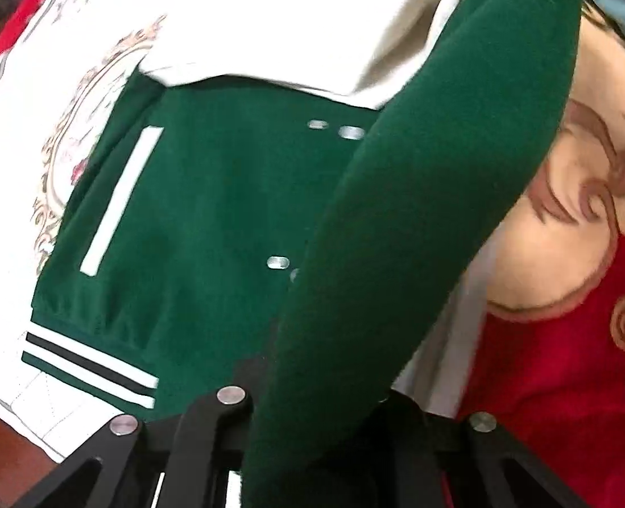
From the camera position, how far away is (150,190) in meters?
0.30

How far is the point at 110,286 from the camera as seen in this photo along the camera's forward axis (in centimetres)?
27.4

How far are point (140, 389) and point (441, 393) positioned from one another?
0.818 feet

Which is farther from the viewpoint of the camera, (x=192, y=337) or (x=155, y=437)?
(x=192, y=337)

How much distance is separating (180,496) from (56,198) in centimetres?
38.0

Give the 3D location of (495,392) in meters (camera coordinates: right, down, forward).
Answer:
(0.157, 0.119, 0.252)

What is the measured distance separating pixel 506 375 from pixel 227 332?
238 millimetres

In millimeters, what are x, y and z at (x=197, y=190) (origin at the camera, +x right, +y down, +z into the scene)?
(-102, -56, 295)

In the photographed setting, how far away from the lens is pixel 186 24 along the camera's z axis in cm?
30.7

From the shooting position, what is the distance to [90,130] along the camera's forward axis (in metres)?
0.32

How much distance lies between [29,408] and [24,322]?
0.330 ft

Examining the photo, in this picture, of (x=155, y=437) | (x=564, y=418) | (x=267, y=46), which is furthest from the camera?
(x=267, y=46)

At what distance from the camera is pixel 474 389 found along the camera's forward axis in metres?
0.26

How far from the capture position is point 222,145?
0.30 meters

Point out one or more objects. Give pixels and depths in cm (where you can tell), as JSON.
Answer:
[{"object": "bed", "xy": [580, 406]}, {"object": "green jacket", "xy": [204, 213], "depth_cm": 29.0}]

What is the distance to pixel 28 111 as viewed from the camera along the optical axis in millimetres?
345

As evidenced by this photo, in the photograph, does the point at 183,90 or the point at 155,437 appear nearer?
the point at 155,437

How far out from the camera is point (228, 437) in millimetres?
71
